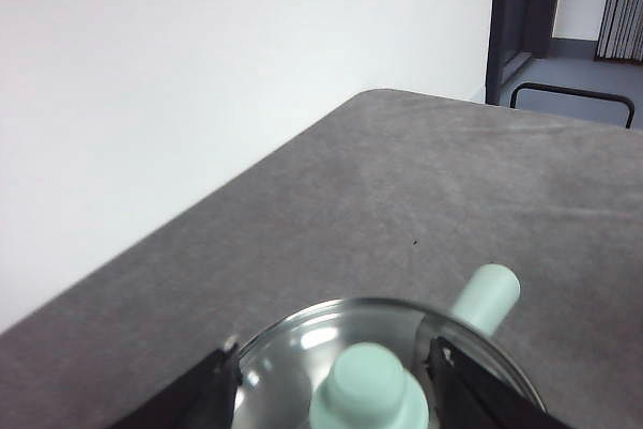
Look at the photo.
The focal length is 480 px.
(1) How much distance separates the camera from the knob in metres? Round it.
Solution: About 0.19 metres.
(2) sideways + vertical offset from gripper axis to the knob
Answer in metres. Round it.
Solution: Right by 0.01 metres and down by 0.06 metres.
